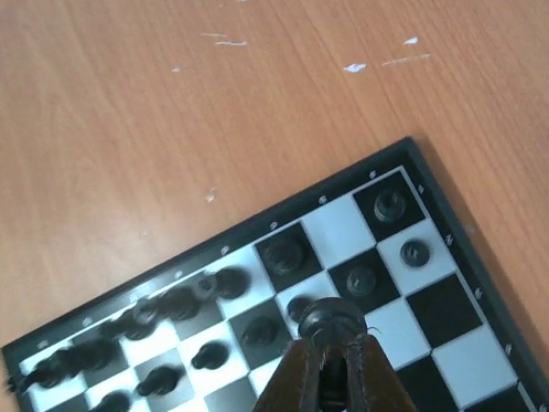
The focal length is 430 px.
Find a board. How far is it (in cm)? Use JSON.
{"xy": [440, 321], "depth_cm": 22.8}
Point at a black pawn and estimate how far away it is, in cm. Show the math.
Location: (212, 355)
Opposite edges: (198, 369), (223, 344)
Apparent size = √((223 − 198)² + (369 − 344)²) = 35 px
Actual size ≈ 1.8 cm
Depth = focal length × actual size / apparent size = 430 × 1.8 / 35 = 22.1 cm
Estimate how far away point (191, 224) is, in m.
0.272
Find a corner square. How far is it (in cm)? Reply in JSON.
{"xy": [506, 410], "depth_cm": 21.8}
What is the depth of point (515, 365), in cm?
22.0
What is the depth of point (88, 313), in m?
0.256
